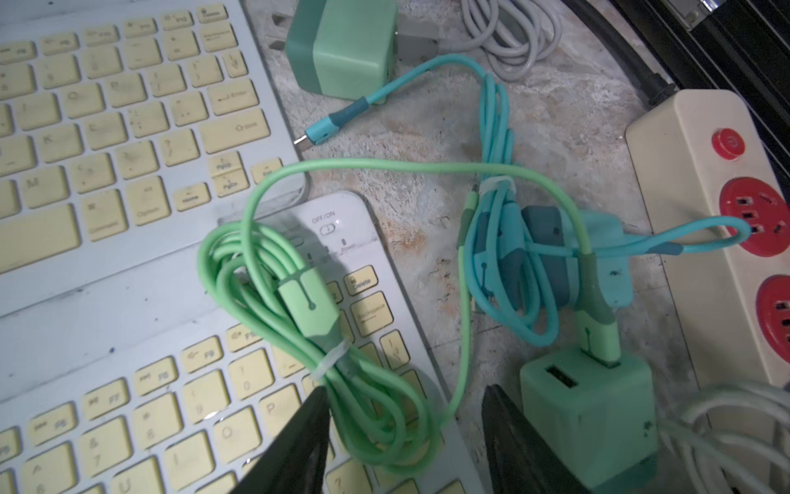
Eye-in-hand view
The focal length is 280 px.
(1) Given that the power strip won't move, must the green charger block at (341, 33) go left or right to reach it?
Solution: right
(2) Ignoring left and right, is the power strip up or down from the green charger block at (341, 33) in the picture?
Solution: down
